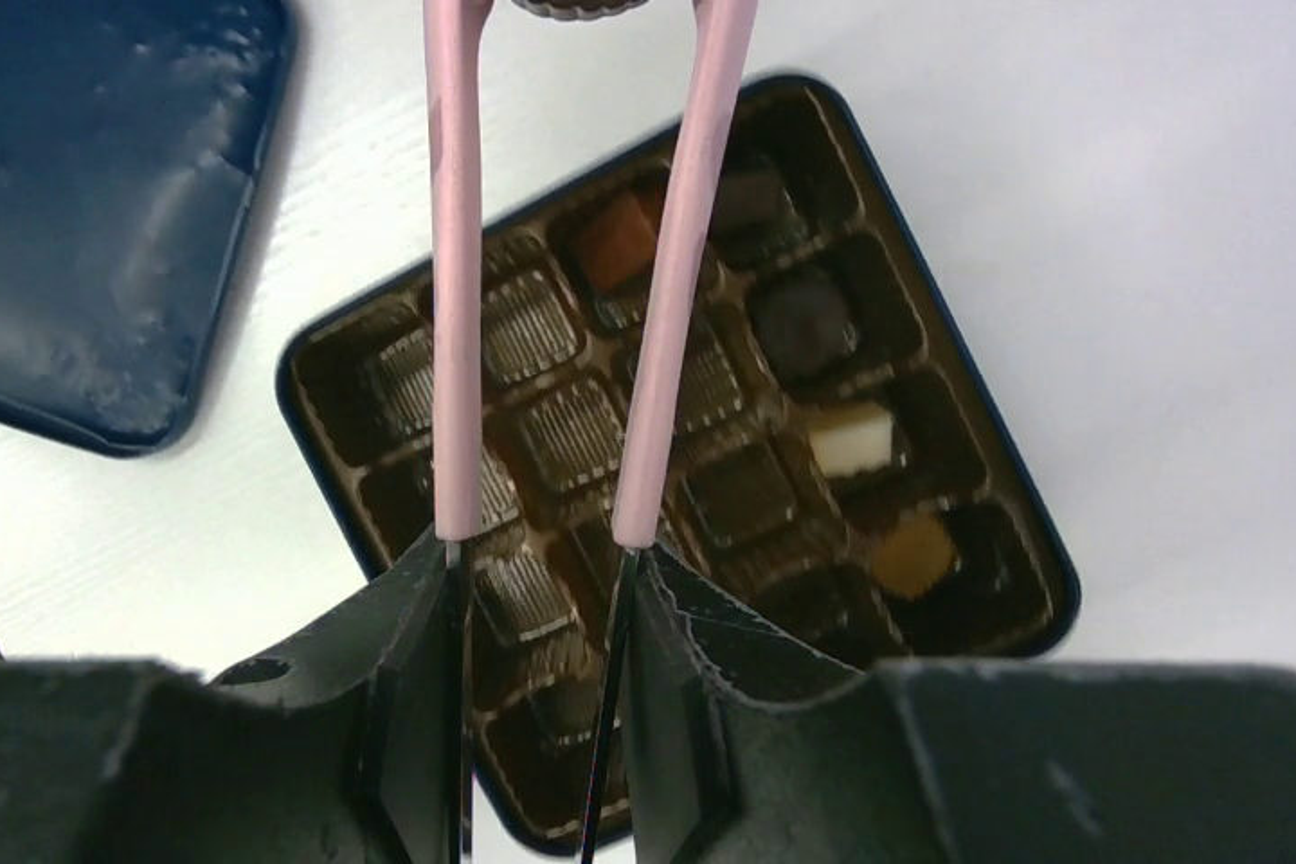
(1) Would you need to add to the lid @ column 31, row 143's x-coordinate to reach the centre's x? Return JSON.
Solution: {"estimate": "yes"}
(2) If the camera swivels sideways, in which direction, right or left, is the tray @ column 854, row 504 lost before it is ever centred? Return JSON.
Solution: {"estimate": "left"}
